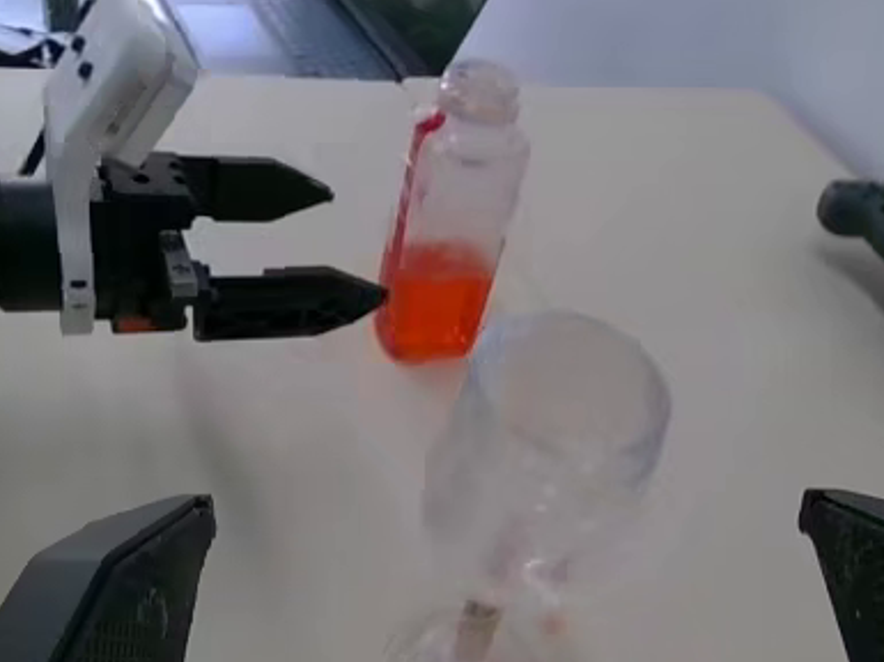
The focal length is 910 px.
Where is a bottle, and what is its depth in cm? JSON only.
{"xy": [469, 148], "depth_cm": 41.6}
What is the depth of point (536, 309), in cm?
56.9
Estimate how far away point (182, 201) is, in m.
0.350
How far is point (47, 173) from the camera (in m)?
0.320
